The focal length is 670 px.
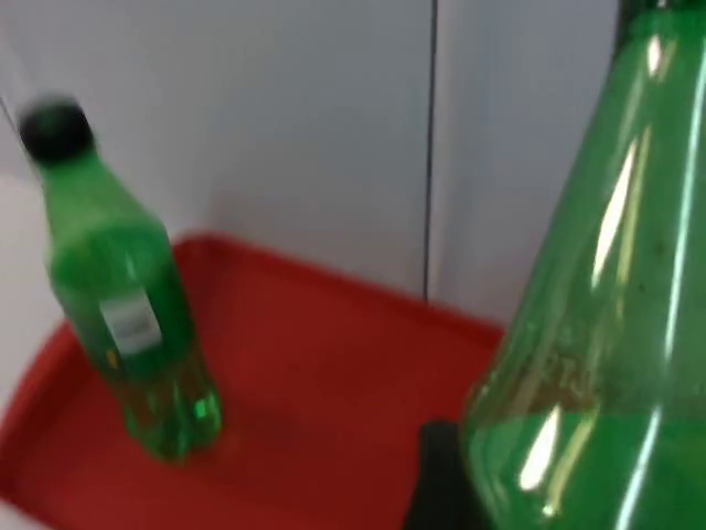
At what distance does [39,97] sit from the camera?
0.53m

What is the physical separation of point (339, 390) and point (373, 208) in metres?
0.15

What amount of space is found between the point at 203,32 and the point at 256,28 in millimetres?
37

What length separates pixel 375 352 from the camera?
0.54 metres

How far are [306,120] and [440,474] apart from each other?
36.8 cm

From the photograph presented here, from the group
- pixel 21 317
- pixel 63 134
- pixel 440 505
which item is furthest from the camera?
pixel 21 317

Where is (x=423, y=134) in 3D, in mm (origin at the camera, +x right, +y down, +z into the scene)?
(43, -92, 411)

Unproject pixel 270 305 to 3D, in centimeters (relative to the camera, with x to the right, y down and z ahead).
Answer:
(-7.0, 1.8, 58.1)

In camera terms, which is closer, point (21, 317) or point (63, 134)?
point (63, 134)

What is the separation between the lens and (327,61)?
1.346ft

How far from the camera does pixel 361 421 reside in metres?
0.49

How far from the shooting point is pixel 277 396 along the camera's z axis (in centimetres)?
51.4

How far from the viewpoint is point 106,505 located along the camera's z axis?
454 mm

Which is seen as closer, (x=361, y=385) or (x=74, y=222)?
(x=74, y=222)

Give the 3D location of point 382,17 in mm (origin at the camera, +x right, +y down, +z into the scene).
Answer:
(17, -151, 384)

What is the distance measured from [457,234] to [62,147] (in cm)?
24.4

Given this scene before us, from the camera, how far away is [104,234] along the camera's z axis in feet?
1.08

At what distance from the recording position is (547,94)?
0.36 meters

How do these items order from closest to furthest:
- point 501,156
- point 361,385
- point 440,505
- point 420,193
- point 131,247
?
point 440,505, point 131,247, point 501,156, point 420,193, point 361,385

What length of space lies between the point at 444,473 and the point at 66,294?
298 mm

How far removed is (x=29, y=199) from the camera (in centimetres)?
65.5

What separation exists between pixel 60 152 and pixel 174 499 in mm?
249

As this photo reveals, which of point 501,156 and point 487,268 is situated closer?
point 501,156
